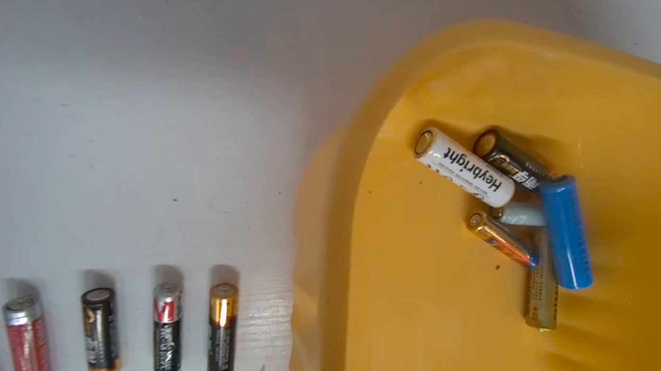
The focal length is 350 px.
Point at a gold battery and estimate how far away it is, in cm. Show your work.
Location: (541, 282)
Edges: (540, 329), (544, 228)
Span in the image = sqrt((544 - 540)^2 + (329 - 228)^2) = 101 px
True span ≈ 4.9 cm
Depth = focal length * true span / span in the image = 350 * 4.9 / 101 = 17.0 cm
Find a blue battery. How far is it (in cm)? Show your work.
Location: (559, 194)
Edges: (556, 177), (577, 289)
Span in the image = sqrt((577 - 556)^2 + (289 - 177)^2) = 114 px
True span ≈ 4.9 cm
Depth = focal length * true span / span in the image = 350 * 4.9 / 114 = 15.0 cm
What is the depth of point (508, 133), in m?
0.157
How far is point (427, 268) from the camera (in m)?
0.168
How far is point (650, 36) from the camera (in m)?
0.161
